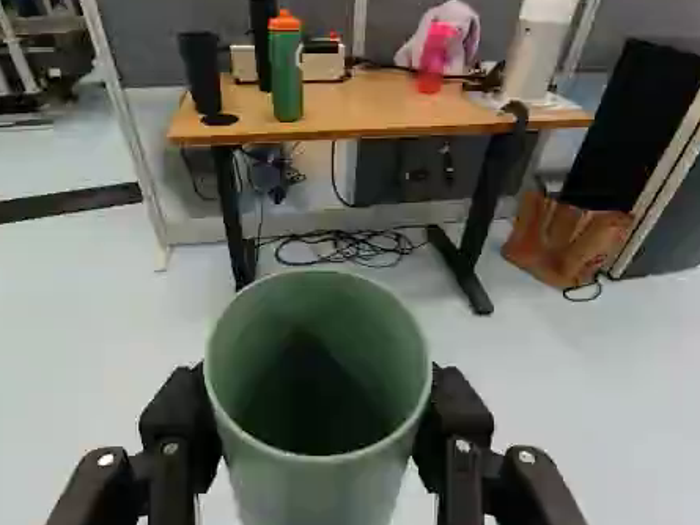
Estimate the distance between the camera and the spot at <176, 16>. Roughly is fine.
1.2 meters
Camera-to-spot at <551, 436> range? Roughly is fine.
1.1 meters
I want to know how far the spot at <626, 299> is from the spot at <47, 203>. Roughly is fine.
2.8 meters
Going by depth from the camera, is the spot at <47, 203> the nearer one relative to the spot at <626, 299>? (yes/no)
No
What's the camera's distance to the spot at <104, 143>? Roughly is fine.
2.5 meters
